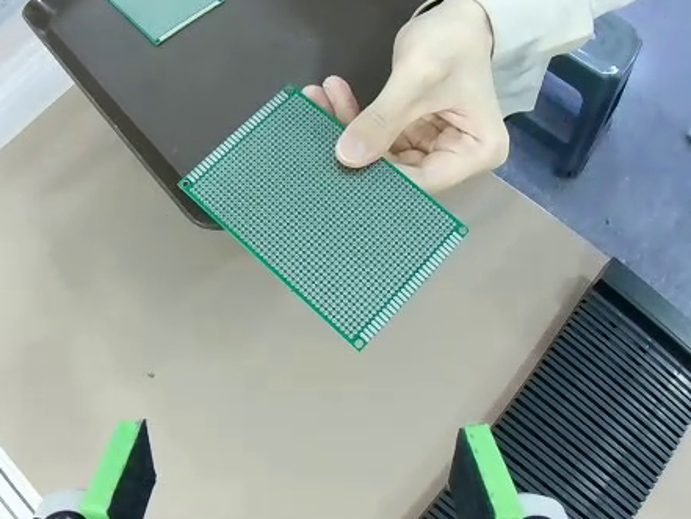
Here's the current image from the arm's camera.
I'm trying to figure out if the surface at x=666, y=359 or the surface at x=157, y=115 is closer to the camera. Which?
The surface at x=157, y=115.
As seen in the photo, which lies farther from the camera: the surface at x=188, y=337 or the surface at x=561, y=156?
The surface at x=561, y=156.
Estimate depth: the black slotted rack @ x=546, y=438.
Around 50.3 cm.
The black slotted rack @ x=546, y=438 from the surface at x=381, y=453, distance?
Around 16.2 cm.
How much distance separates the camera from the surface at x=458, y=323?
Around 56.3 cm.
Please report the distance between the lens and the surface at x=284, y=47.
Around 47.0 cm.
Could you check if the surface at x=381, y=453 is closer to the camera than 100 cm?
Yes.
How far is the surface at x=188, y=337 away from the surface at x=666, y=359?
Around 51.1 cm.
